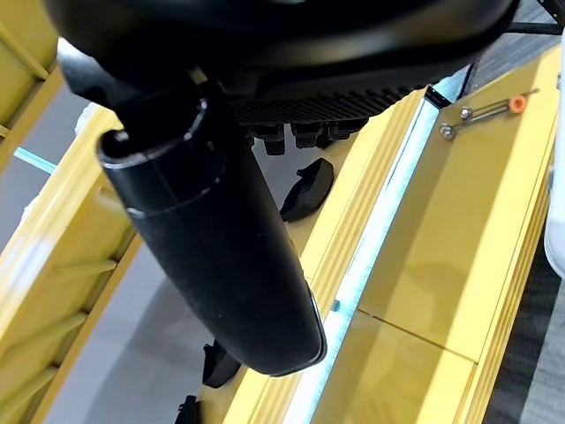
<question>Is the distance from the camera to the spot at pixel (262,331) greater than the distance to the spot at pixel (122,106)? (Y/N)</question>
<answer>Y</answer>
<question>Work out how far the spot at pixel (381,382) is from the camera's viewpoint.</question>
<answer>Estimated at 593 mm.</answer>
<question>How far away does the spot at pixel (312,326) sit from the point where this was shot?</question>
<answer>Roughly 91 mm from the viewpoint.</answer>
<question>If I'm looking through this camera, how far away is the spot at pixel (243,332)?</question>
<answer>It's roughly 76 mm from the lens.</answer>
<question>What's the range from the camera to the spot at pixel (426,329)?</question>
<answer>569 mm.</answer>
